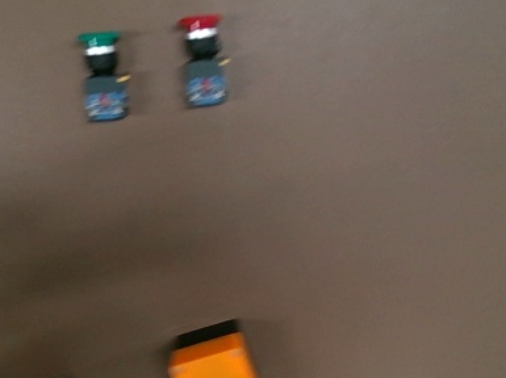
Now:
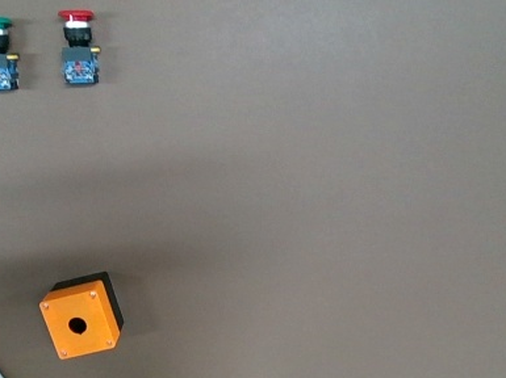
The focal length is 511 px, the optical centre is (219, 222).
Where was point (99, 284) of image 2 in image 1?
[236, 337]
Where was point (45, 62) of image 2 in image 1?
[160, 80]
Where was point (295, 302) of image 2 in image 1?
[457, 338]
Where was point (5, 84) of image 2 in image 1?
[118, 112]
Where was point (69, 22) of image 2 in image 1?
[192, 32]
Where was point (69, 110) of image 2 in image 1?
[190, 136]
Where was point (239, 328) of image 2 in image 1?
[391, 372]
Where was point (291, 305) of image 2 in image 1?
[452, 342]
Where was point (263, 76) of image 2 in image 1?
[424, 79]
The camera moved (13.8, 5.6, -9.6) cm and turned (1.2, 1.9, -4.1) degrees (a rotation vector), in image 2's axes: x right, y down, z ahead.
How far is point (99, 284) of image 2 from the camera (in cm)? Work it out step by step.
In image 1: (236, 337)
Lens distortion: small
With the camera's turn undone = (236, 337) rotated by (-1.2, -1.9, 4.1) degrees = (210, 349)
Disparity in x = 210 − 99 = 111 px
Pixels from centre = 210 − 219 = -9 px
Depth = (focal length × move right − pixels from centre × move ahead) ÷ disparity = (511 × 13.8 − (-9) × (-9.6)) ÷ 111 = (7051.8 − 86.4) ÷ 111 = 6965.4 ÷ 111 = 62.8 cm
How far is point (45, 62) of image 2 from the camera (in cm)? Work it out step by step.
In image 1: (160, 80)
Lens distortion: small
With the camera's turn undone = (160, 80) rotated by (-1.2, -1.9, 4.1) degrees = (153, 86)
Disparity in x = 153 − 45 = 108 px
Pixels from centre = 153 − 219 = -66 px
Depth = (focal length × move right − pixels from centre × move ahead) ÷ disparity = (511 × 13.8 − (-66) × (-9.6)) ÷ 108 = (7051.8 − 633.6) ÷ 108 = 6418.2 ÷ 108 = 59.4 cm
